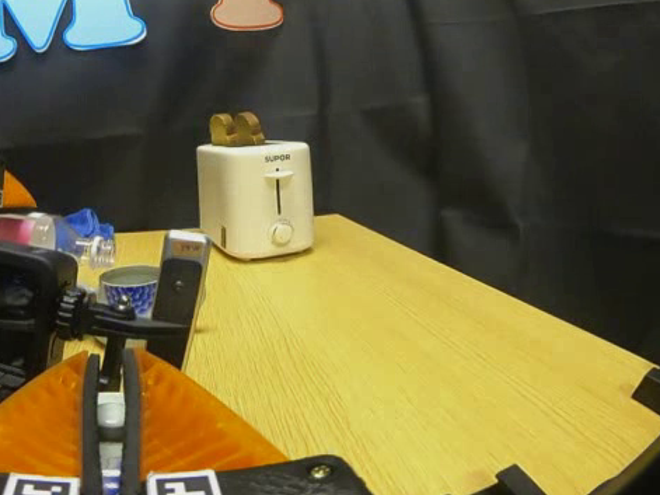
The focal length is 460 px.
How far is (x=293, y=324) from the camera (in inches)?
16.24

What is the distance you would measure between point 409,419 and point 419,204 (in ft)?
2.112

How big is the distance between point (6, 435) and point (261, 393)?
232 millimetres

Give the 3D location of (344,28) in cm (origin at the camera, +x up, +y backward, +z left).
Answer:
(47.2, -81.4, -6.5)

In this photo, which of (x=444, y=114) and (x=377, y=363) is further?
(x=444, y=114)

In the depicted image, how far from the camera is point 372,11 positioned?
0.809 metres

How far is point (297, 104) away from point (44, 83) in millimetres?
473

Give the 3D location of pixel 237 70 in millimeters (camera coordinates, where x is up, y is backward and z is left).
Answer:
(361, -751, 152)

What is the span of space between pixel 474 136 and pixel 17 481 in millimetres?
834

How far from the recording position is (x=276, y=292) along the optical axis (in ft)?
1.610

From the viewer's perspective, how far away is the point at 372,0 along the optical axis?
2.629ft

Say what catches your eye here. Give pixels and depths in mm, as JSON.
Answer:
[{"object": "pale wooden table", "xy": [398, 361], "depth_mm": 346}, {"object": "cream boxy toaster", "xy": [254, 198], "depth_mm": 563}]

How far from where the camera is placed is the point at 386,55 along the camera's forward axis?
0.823m

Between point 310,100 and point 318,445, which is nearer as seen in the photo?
point 318,445

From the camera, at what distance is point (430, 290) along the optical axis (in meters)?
0.485

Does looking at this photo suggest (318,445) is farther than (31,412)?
Yes

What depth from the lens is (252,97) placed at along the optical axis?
0.776 m

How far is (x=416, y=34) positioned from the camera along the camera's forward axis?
797 mm
